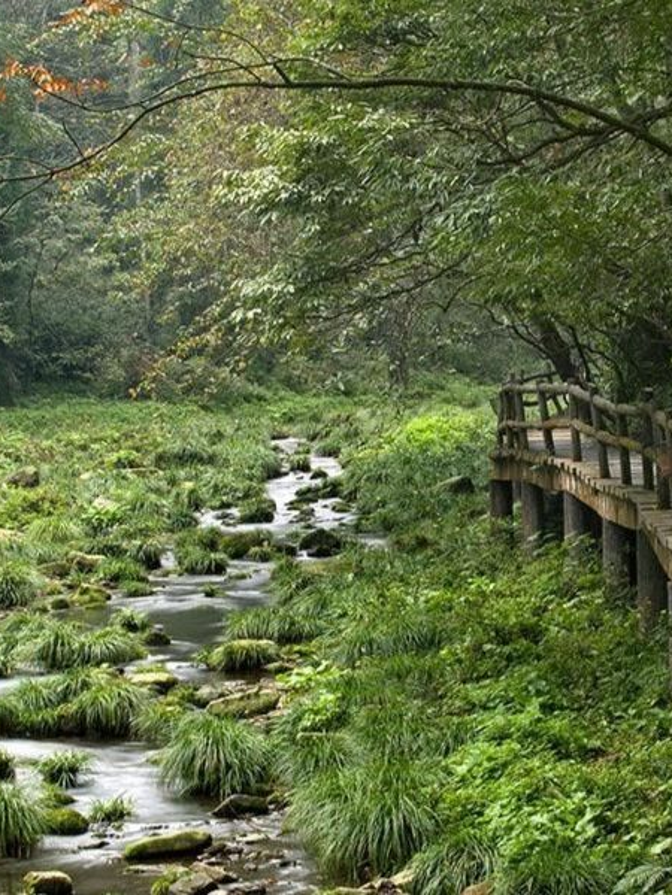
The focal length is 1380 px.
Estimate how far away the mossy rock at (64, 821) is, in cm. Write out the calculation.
Endpoints: (45, 823), (90, 823)
Real size ≈ 35.1 cm
Size in the image = 90 − 45 = 45 px
Depth = focal length × real size / size in the image = 1380 × 35.1 / 45 = 1076.4 cm
